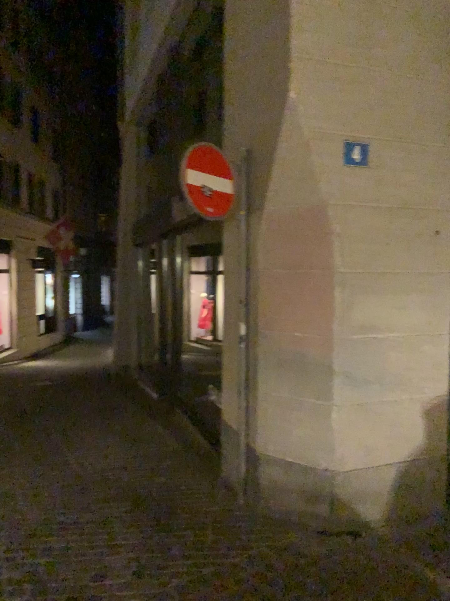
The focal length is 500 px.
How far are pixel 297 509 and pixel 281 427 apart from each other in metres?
0.57

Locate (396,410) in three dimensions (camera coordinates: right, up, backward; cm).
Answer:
(120, -81, -350)

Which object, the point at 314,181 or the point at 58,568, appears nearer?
the point at 58,568

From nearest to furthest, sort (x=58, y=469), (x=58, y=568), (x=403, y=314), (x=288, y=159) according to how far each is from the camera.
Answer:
(x=58, y=568)
(x=288, y=159)
(x=403, y=314)
(x=58, y=469)

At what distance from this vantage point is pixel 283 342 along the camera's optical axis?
11.4ft

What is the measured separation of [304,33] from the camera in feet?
10.2

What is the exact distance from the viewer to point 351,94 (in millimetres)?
3281

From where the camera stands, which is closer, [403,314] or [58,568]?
[58,568]

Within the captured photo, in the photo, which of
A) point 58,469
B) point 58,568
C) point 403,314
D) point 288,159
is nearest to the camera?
point 58,568

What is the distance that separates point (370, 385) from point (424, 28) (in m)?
2.49

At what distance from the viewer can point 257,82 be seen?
3.50 meters

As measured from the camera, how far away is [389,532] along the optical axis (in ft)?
10.8

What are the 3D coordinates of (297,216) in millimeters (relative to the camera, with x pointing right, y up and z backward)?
(495, 523, -3377)

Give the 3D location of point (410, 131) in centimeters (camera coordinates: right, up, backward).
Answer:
(127, 111, -343)

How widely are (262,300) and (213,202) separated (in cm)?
78

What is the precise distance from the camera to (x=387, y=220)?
3412 mm

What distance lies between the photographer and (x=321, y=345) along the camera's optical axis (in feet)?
11.0

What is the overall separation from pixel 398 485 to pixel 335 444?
25.2 inches

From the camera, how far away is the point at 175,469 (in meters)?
4.57

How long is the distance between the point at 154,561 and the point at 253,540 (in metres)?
0.65

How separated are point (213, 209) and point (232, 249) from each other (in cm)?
32

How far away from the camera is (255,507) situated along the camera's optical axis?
362cm

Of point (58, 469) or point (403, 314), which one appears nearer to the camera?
point (403, 314)
